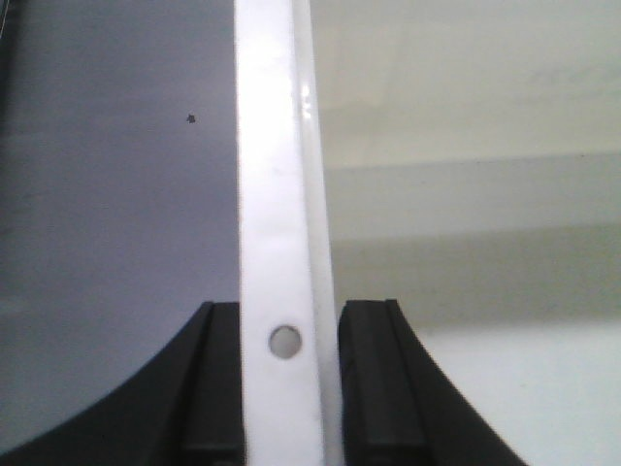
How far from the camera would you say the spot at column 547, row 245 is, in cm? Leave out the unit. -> 59
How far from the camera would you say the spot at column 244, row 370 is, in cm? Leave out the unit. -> 8
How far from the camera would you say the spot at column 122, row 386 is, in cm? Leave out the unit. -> 8
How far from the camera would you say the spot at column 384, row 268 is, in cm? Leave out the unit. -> 52
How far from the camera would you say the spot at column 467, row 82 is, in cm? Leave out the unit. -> 25
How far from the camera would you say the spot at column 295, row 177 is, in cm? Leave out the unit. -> 10
